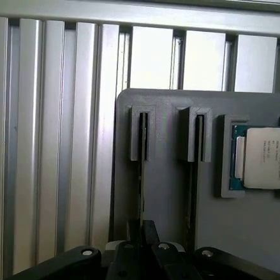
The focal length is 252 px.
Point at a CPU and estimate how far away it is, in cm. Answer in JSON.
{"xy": [270, 157], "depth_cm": 16.9}
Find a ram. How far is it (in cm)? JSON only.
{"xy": [141, 181], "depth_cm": 17.5}
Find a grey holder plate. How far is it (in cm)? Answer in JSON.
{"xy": [248, 236], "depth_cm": 18.5}
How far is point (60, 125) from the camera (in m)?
0.184
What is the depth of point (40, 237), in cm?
18.7
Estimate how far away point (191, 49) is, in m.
0.184
